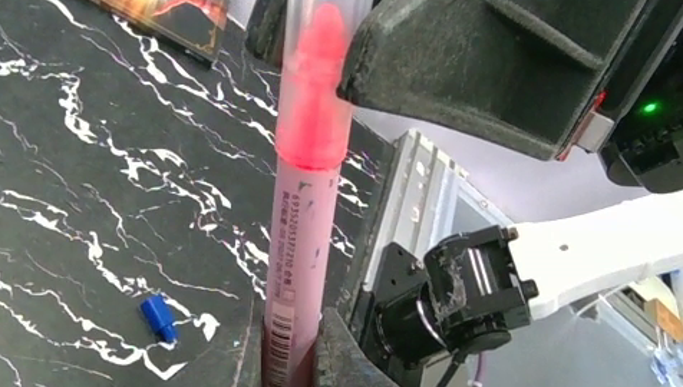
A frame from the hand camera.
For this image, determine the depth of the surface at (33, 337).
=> about 14.4 in
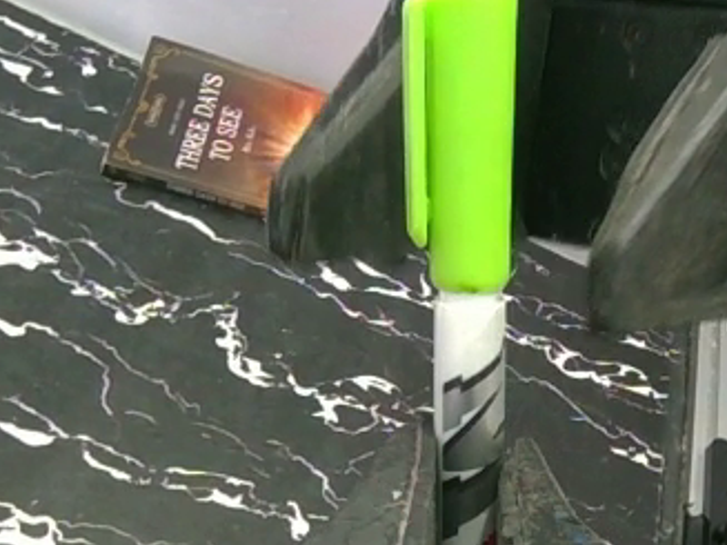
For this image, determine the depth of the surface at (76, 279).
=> about 22.5 in
